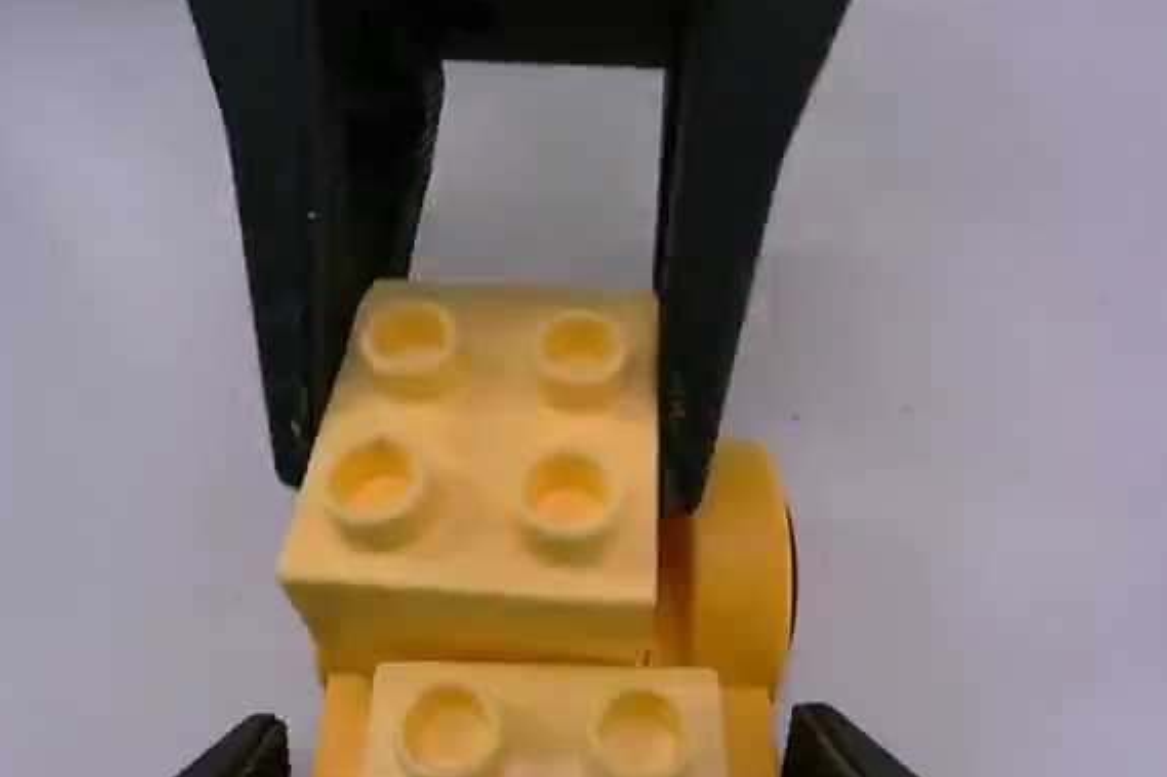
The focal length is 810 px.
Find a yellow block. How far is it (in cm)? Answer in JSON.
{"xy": [476, 523], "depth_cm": 7.2}
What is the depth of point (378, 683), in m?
0.073
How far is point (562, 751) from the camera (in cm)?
6.9
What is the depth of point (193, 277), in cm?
16.9
